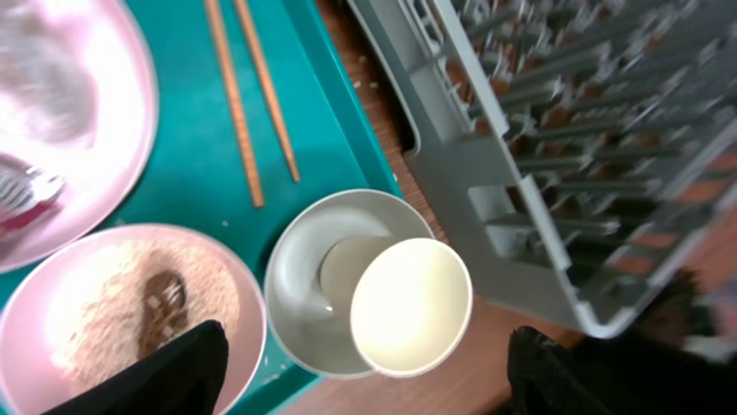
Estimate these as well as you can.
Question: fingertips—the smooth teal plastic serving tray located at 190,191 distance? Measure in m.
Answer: 0.184 m.

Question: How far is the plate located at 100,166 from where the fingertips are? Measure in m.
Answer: 0.199 m.

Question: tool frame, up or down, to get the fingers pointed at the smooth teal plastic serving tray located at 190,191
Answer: Down.

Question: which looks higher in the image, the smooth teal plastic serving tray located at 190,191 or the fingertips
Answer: The smooth teal plastic serving tray located at 190,191.

